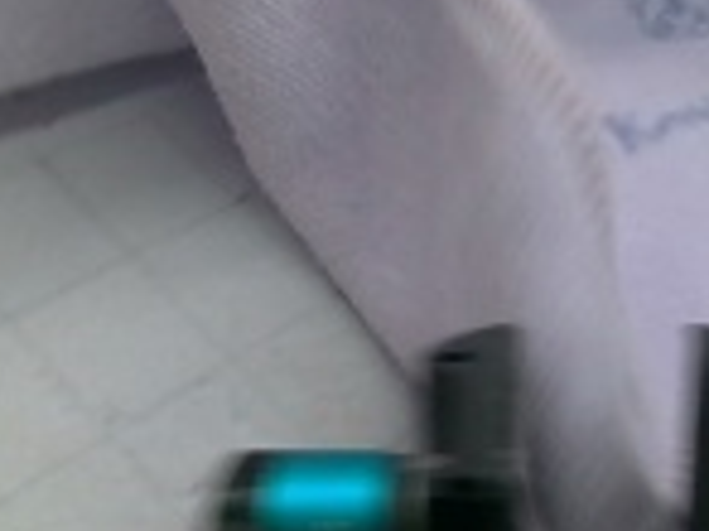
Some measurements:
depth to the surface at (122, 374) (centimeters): 14.4
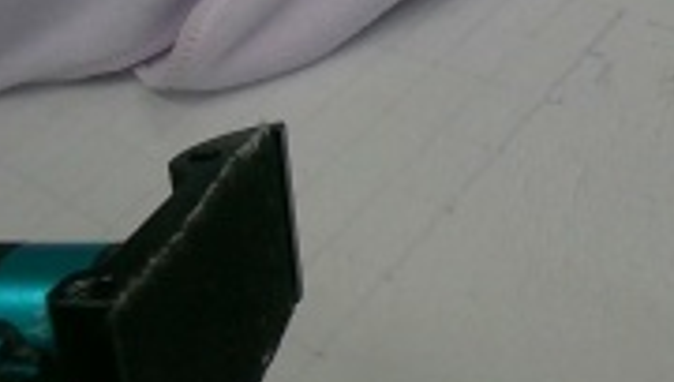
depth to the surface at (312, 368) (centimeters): 18.2
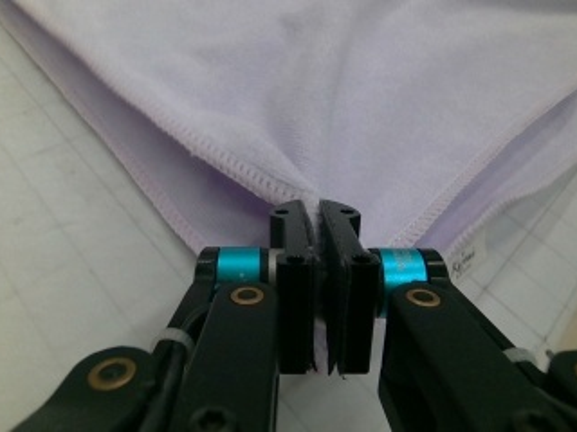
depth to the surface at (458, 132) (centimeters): 17.7
